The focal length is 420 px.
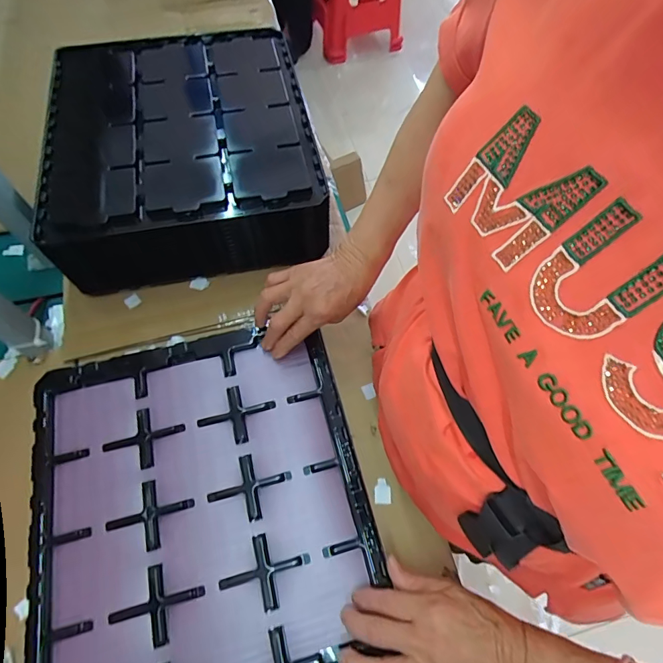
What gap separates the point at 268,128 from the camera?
569 mm

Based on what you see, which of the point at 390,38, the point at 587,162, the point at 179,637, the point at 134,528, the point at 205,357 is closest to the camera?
the point at 587,162

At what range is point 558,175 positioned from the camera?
163 millimetres

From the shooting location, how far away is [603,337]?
15.9cm

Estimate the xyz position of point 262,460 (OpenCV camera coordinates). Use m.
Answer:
(-0.077, 0.142, 0.461)

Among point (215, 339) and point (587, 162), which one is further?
point (215, 339)

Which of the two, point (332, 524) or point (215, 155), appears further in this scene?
point (215, 155)

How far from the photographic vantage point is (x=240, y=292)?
0.577 meters

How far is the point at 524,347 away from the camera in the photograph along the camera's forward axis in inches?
7.12

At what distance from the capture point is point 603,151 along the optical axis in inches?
5.98

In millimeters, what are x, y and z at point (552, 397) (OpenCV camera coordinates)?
(92, 27, 173)

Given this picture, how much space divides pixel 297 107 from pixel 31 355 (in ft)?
1.595

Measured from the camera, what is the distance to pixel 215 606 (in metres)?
0.402

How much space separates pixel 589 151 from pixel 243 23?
3.433 feet

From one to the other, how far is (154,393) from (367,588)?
313 millimetres

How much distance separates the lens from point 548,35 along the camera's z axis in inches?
6.50

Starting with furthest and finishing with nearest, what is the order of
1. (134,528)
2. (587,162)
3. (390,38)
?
(390,38) → (134,528) → (587,162)

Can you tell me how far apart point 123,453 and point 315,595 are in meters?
0.253

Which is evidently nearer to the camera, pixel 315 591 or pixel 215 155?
pixel 315 591

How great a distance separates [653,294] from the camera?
14.7 centimetres

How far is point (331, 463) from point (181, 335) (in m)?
0.258

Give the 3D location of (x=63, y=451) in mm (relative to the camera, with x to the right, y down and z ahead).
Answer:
(-296, 133, 461)

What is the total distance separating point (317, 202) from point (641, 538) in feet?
1.457
